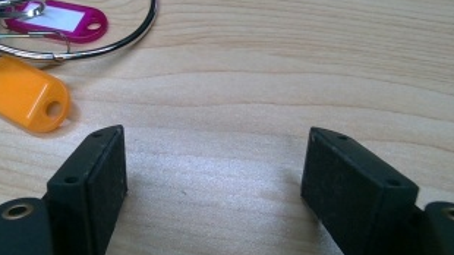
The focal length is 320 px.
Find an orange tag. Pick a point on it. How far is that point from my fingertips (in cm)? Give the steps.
Where the fingertips would meet: at (213, 157), depth ~ 11.2 cm
Orange tag: at (19, 95), depth ~ 11.8 cm
Forward = object depth - fingertip depth = 11.8 - 11.2 = 0.6 cm
Right of the fingertips ~ -7.2 cm
Down from the fingertips ~ -2.3 cm
Straight-line distance = sqrt(forward**2 + right**2 + down**2) = sqrt(0.6**2 + (-7.2)**2 + (-2.3)**2) = 7.6 cm
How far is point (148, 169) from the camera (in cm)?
11.3
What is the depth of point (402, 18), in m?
0.149
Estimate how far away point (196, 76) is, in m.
0.132
